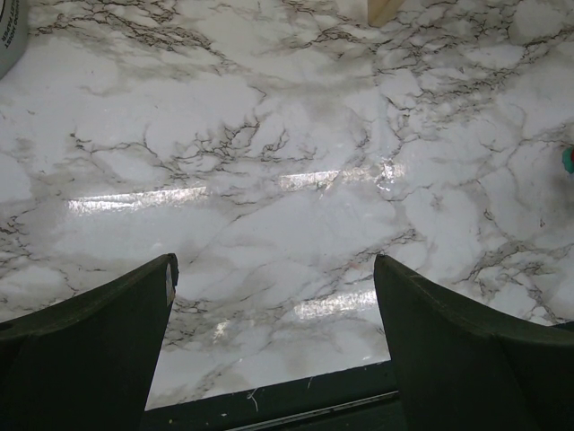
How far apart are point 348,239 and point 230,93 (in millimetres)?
165

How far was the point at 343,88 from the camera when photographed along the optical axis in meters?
0.326

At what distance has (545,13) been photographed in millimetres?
388

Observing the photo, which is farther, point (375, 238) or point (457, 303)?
point (375, 238)

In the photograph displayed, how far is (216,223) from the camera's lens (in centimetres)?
29.4

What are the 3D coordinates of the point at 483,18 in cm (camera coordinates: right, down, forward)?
(20.6, -21.3, 36.8)

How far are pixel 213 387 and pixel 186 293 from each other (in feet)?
0.265

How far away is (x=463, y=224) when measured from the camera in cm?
34.9

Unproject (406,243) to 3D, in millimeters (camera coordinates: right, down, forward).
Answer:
(112, 23, 334)

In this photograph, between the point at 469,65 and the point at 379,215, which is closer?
the point at 379,215

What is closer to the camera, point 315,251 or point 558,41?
point 315,251

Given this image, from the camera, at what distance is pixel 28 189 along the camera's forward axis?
26.3 cm

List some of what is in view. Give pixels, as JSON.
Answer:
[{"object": "shelf leg", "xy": [386, 9]}]

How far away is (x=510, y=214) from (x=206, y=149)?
12.31 inches

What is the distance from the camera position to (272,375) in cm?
29.9

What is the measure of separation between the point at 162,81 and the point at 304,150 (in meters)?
0.132

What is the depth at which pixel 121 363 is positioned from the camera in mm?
102

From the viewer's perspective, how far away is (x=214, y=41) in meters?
0.301
